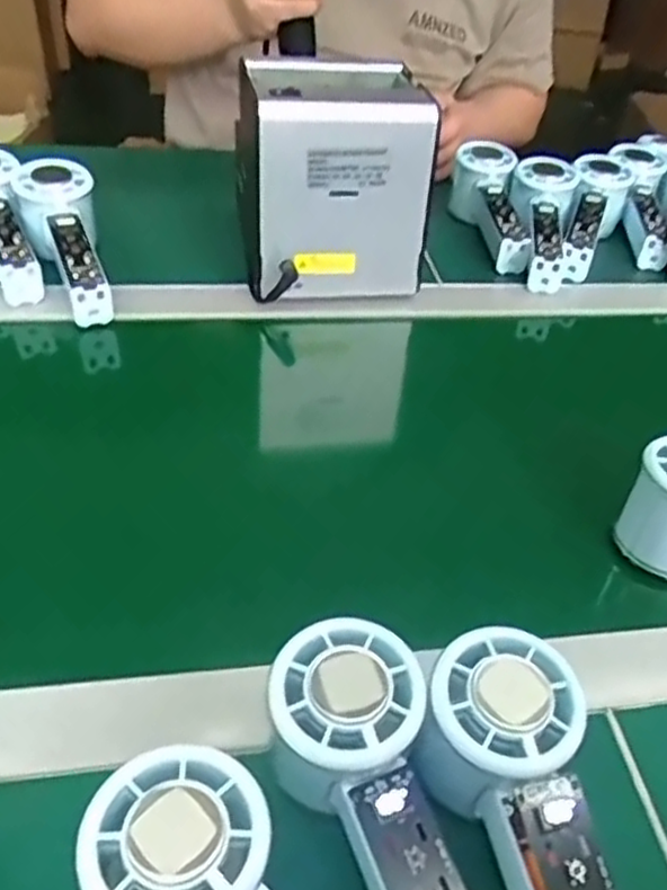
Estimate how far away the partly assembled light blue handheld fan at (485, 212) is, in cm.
69.9
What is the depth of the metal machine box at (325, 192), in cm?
59.5
